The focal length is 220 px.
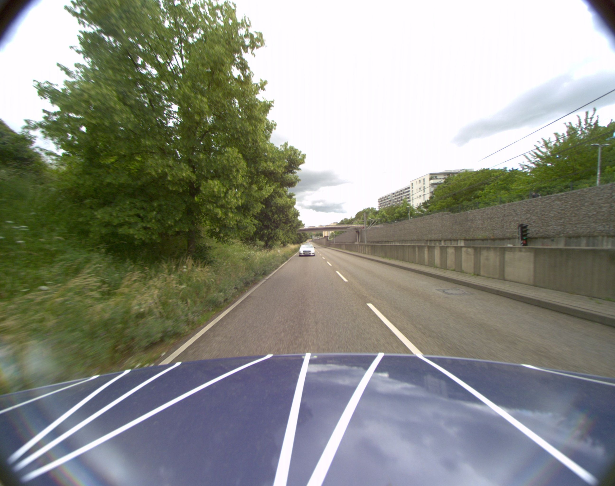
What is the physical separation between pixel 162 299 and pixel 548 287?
28.7 ft

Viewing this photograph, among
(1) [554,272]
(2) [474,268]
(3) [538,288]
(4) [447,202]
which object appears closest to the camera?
(1) [554,272]

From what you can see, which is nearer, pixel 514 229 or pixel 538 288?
pixel 538 288

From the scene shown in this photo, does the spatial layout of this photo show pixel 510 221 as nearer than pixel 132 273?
No

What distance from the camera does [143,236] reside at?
6.23m

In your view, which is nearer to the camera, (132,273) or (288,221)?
(132,273)

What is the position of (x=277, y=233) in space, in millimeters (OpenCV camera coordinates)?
(-3098, -1167, 21482)

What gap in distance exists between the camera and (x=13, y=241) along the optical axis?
473cm

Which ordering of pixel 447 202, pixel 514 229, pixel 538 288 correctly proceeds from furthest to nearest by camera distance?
pixel 447 202 > pixel 514 229 > pixel 538 288

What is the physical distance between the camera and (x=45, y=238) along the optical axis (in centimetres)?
574

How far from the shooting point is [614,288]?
4.09 meters

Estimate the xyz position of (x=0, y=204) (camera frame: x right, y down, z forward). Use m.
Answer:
(-6.53, -0.87, 4.58)

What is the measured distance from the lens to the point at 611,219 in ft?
36.0

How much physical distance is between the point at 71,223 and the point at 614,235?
2317 centimetres

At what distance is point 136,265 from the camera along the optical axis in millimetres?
6814

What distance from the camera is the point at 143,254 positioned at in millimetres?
7077

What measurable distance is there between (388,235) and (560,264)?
3868cm

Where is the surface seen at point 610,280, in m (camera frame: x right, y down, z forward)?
(5.81, 0.68, 4.16)

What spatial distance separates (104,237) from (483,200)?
4424 centimetres

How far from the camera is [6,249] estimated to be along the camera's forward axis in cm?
466

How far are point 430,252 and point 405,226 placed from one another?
26545 millimetres

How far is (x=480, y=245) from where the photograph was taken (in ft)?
61.3

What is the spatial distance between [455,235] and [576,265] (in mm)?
20465
